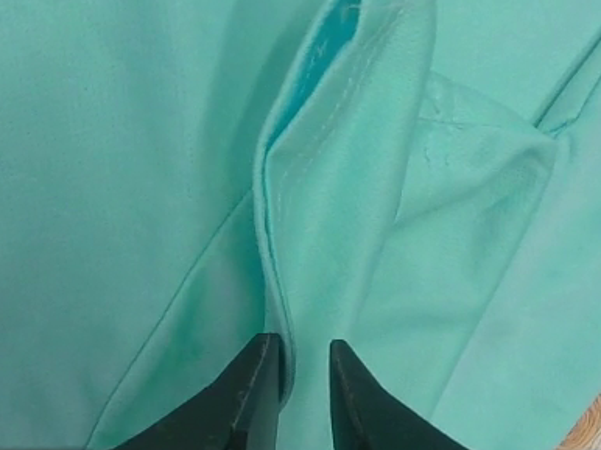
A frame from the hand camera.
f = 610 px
1. is pixel column 499, row 394 nearer to camera compared to pixel column 270, row 120
no
2. Which is nearer to us in this shot, pixel column 589, row 338 or pixel column 125, row 11?
pixel column 125, row 11
3. Estimate the distance that separates pixel column 235, row 101 and pixel column 158, row 240. In meters, please. Just the number.
0.044
4. What's the z-distance of pixel column 158, row 240 from the camera? In meters, please. Just the number.
0.171
5. Using depth, how far is pixel column 589, row 338 from pixel column 270, row 120? In meters, please. Just the number.
0.151
6. Could you estimate how far pixel column 235, row 101 is from the camera? In meters, please. Just the number.
0.171
7. How far off is pixel column 301, row 400 from whoever took this picture? In meters, please. Just the number.
0.171
